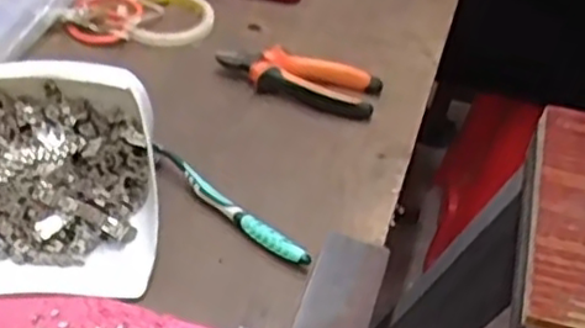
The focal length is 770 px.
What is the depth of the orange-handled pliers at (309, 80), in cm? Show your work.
Edge pixels: (215, 57), (372, 103)
Physical size across the line of sight ≈ 15.1 cm
Apparent size = sqrt((372 - 215)^2 + (103 - 57)^2) = 164 px
Distance = focal length * physical size / apparent size = 770 * 15.1 / 164 = 70.9 cm
